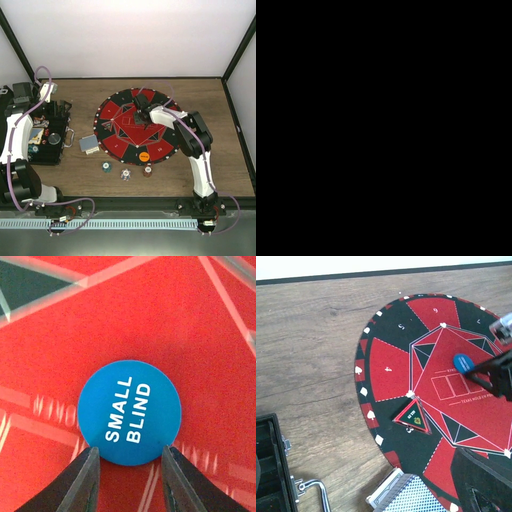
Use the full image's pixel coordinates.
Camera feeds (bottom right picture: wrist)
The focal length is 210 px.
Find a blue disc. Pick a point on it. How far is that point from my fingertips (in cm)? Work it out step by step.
Where the fingertips would meet: at (355, 461), depth ≈ 9.5 cm
Blue disc: at (462, 362), depth ≈ 42.8 cm
Forward = object depth − fingertip depth = 42.8 − 9.5 = 33.3 cm
Right of the fingertips ≈ 22.2 cm
Down from the fingertips ≈ -8.2 cm
Total distance = √(forward² + right² + down²) = √(33.3² + 22.2² + (-8.2)²) = 40.9 cm
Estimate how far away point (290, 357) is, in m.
0.36
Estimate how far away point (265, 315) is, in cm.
38.1
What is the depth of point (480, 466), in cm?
7.3
